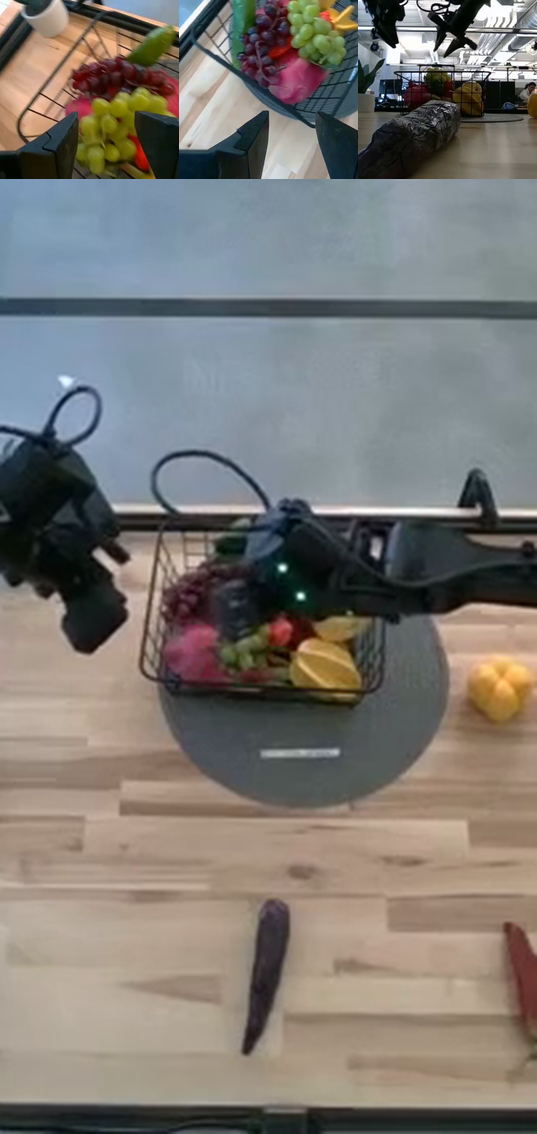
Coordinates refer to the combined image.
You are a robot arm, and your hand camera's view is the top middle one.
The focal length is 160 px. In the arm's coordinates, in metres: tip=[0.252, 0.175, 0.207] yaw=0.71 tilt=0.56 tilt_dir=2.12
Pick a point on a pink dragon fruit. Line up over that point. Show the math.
Pink dragon fruit: at (297, 79)
Going straight down, the gripper lands at: (275, 122)
Offset right in the picture: about 0.029 m
Offset up in the picture: about 0.066 m
Picture right, in the arm's axes = (cos(yaw), sin(yaw)) = (cos(0.71), sin(0.71)) = (0.758, 0.652)
Picture up, in the arm's axes = (-sin(yaw), cos(yaw)) = (-0.652, 0.758)
Move = offset right * picture right + offset up * picture up = 0.029 * (0.758, 0.652) + 0.066 * (-0.652, 0.758) = (-0.021, 0.069) m
New position = tip + move = (0.252, 0.175) + (-0.021, 0.069) = (0.231, 0.244) m
Distance to move = sqrt((-0.021)^2 + 0.069^2) = 0.072 m
Lined up before moving (within 0.02 m)? 0.072 >= 0.02, so no
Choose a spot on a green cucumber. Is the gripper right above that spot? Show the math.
Green cucumber: at (242, 14)
Going straight down, the gripper lands at: (275, 122)
Offset right in the picture: about -0.056 m
Offset up in the picture: about 0.155 m
Picture right, in the arm's axes = (cos(yaw), sin(yaw)) = (cos(0.71), sin(0.71)) = (0.758, 0.652)
Picture up, in the arm's axes = (-sin(yaw), cos(yaw)) = (-0.652, 0.758)
Move = offset right * picture right + offset up * picture up = -0.056 * (0.758, 0.652) + 0.155 * (-0.652, 0.758) = (-0.144, 0.081) m
New position = tip + move = (0.252, 0.175) + (-0.144, 0.081) = (0.108, 0.256) m
Distance to move = sqrt((-0.144)^2 + 0.081^2) = 0.165 m
Lined up (within 0.02 m)? 0.165 >= 0.02, so no
